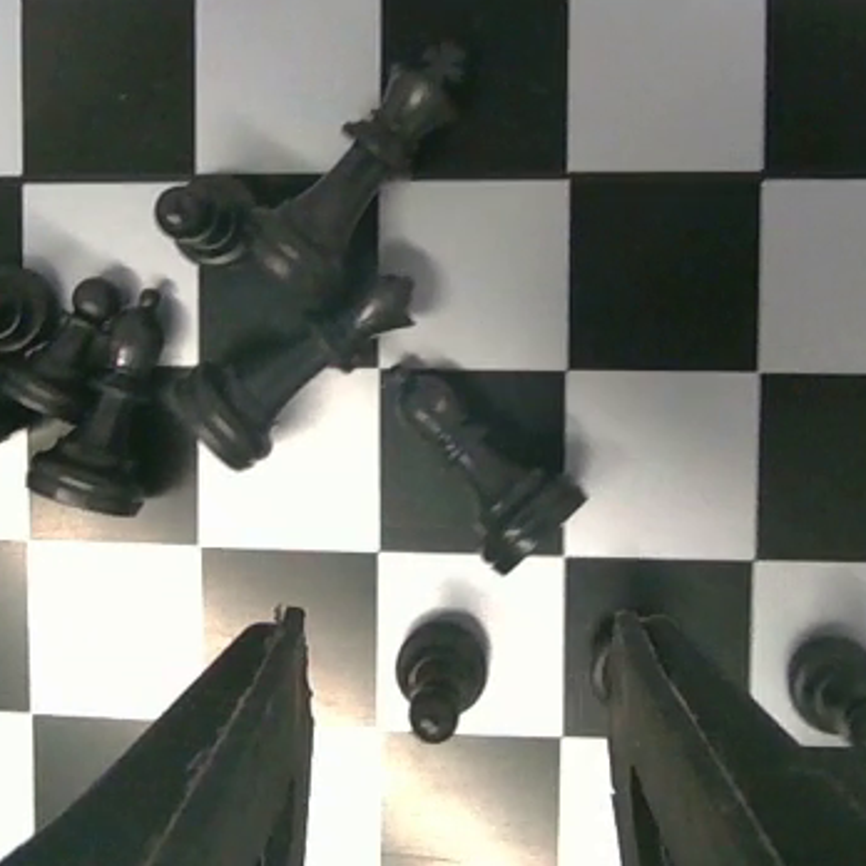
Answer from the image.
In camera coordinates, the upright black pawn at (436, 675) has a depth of 0.16 m.
